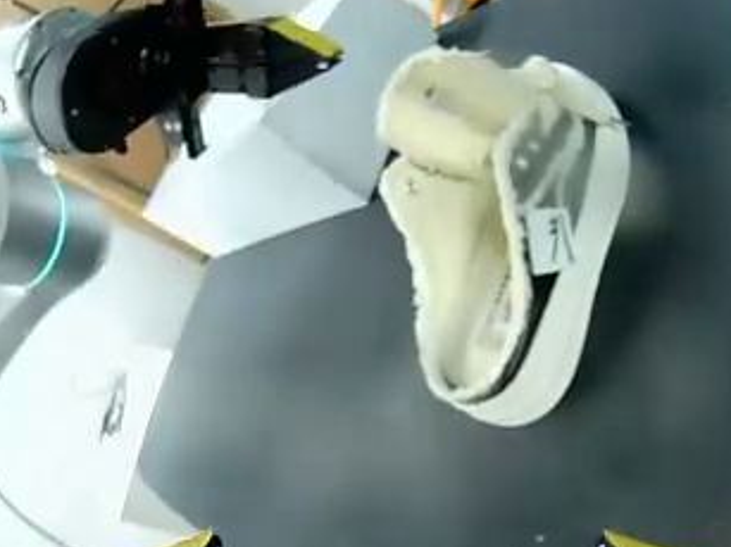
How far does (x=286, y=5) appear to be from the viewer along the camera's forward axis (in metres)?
1.748

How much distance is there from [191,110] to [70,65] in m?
0.087

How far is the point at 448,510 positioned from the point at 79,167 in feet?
4.648

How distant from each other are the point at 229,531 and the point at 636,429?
1.224 ft

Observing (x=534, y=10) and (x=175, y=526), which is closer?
(x=534, y=10)

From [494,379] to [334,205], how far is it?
0.336 m

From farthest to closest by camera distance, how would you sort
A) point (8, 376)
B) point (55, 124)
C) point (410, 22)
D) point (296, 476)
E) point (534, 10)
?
point (8, 376) > point (410, 22) > point (534, 10) > point (296, 476) > point (55, 124)

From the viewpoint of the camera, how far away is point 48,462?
1257 mm

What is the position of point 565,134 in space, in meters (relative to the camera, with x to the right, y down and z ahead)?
(0.110, -0.083, 0.263)

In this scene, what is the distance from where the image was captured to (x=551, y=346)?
0.240 metres

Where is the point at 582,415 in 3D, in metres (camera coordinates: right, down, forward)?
(0.114, 0.072, 0.238)

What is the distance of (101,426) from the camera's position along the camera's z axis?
4.518ft

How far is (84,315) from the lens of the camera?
1.381 metres

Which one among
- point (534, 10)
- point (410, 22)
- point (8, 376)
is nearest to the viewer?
point (534, 10)

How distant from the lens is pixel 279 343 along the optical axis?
0.502 m

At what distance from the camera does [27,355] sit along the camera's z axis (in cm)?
126.1

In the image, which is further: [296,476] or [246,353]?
[246,353]

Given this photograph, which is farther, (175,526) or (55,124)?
(175,526)

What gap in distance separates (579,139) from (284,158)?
11.37 inches

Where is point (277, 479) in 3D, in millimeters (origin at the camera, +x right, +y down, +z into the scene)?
(-78, 173, 399)

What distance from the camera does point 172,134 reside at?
0.963ft

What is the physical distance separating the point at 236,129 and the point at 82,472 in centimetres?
135.6

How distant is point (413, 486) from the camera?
0.295 meters
